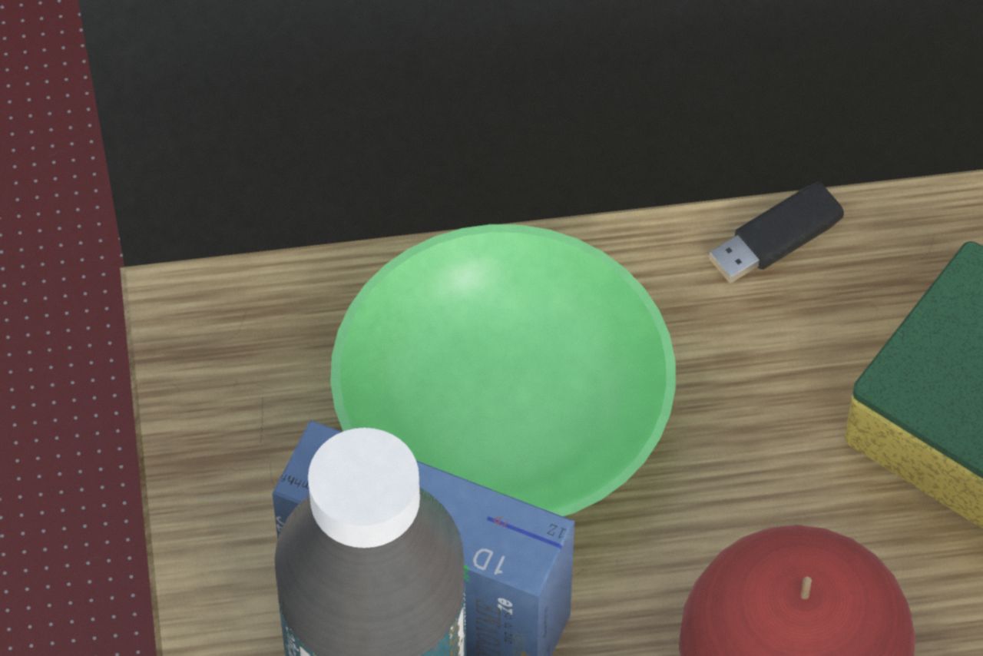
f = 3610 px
**How far is the plug @ 778,232 from where the picture was taken? A rough figure will do.**
~1203 mm.

**Which is more close to camera, the bottle @ 369,558 or the bowl @ 510,363?**
The bottle.

**Can you tell how far pixel 614,620 is from the camera? A rough figure will do.**
~1142 mm.

**What is the distance between the camera and pixel 775,197? A rough figure will do.**
~1220 mm.

**The plug @ 778,232 is how far from the bottle @ 369,558? A rough figure will do.**
~265 mm.

**What depth would a depth sensor at the camera report for pixel 600,329? A rough figure will do.**
~1182 mm.

**How far off is pixel 508,574 from whoever took this picture? A rough figure will do.**
~1074 mm.

**Give me the depth of pixel 283,509. A rough figure will do.**
~1095 mm.

